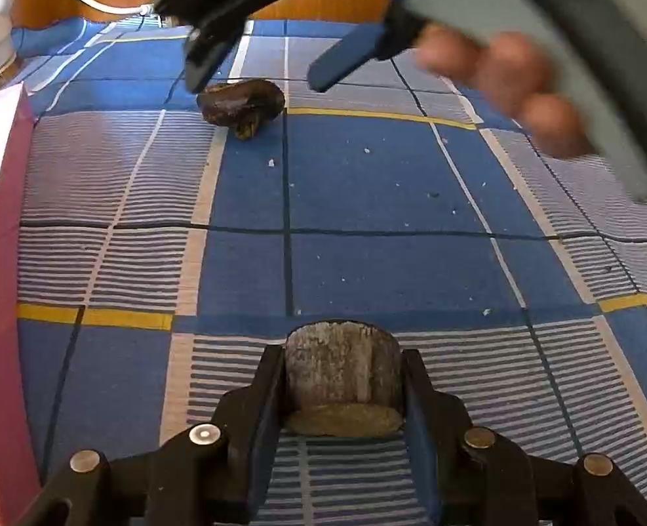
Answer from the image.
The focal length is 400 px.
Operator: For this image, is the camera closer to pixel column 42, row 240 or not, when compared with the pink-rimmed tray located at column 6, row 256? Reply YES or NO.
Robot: NO.
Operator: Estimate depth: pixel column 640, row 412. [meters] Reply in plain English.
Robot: In this image, the depth of pixel column 640, row 412 is roughly 0.118 m.
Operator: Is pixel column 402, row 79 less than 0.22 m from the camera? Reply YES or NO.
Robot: NO.
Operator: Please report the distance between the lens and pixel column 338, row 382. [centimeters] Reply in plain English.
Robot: From the lens, pixel column 338, row 382 is about 9.9 cm away.
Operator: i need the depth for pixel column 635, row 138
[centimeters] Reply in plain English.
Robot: Along the camera's viewing axis, pixel column 635, row 138 is 6.1 cm out.
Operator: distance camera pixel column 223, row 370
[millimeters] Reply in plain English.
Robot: Relative to the camera, pixel column 223, row 370 sits at a depth of 124 mm.
